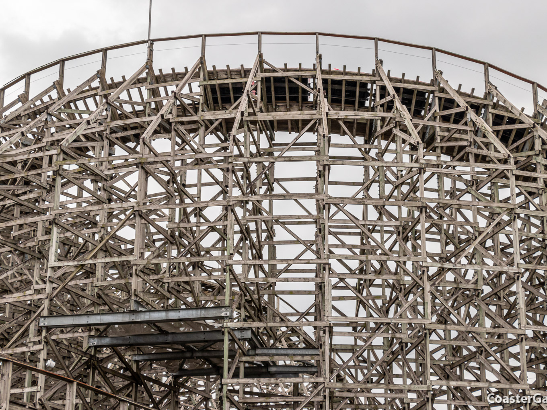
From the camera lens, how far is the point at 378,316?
24.5m

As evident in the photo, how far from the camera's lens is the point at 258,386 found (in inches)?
1436

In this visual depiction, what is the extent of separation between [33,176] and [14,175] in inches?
190

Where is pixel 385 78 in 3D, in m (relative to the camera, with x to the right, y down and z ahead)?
(3.59, -4.05, 27.74)

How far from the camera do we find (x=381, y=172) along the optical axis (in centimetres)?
2610

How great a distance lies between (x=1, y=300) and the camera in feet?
77.2

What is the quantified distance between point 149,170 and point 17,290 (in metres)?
7.52

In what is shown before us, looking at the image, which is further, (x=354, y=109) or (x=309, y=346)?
(x=354, y=109)

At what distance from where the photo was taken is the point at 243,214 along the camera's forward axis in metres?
23.7

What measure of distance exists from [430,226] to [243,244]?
6.43 metres

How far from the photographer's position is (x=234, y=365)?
69.6 feet

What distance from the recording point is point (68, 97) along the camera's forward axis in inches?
1141

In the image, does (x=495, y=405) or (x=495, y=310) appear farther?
(x=495, y=310)

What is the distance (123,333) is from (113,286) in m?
6.28

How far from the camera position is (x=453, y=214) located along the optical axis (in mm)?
27903

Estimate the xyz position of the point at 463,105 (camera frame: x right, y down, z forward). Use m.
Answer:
(5.90, -3.10, 26.86)

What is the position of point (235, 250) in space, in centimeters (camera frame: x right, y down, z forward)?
(-106, 125, 2381)

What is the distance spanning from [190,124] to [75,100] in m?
4.24

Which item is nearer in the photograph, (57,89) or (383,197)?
(383,197)

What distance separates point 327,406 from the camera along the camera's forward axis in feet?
69.4

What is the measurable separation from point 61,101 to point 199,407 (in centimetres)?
1206
